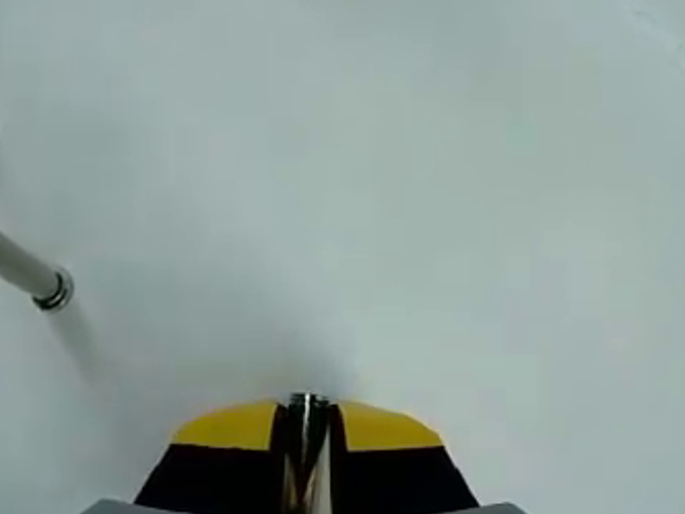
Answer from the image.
Q: The surface at column 376, row 151 and the surface at column 93, row 302: which one is nearer to the camera?
A: surface at column 93, row 302
Q: distance from the surface at column 93, row 302 to the surface at column 27, row 333, in cm? Just the number.
A: 2.8
Q: Out of the surface at column 599, row 17 and the surface at column 485, row 387, which one is the farther away?
A: surface at column 599, row 17
